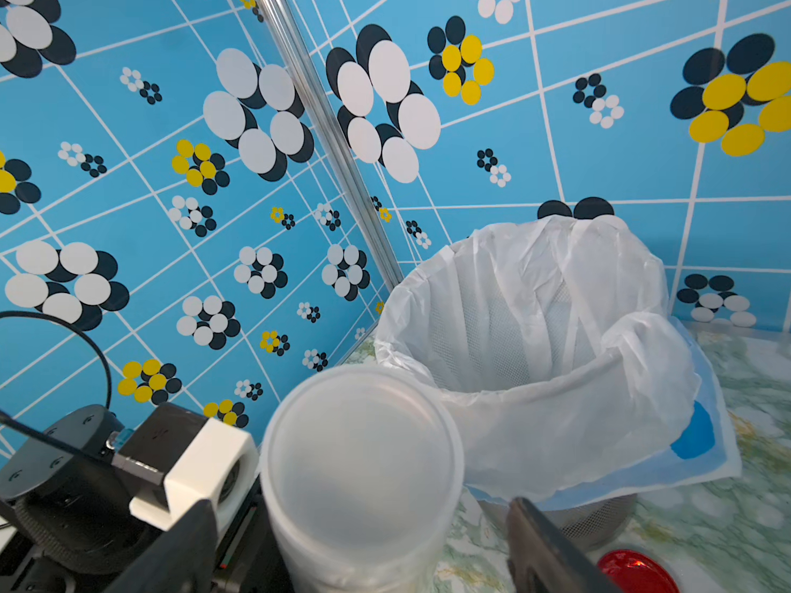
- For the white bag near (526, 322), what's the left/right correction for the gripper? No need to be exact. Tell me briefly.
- Close to 211mm right.
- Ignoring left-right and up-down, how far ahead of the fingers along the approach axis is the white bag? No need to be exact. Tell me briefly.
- Around 330mm forward.
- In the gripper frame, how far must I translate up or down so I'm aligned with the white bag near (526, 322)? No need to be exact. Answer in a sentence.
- It's 117mm down.
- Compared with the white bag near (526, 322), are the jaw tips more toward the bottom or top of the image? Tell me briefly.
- The jaw tips are closer to the bottom edge than the white bag near (526, 322).
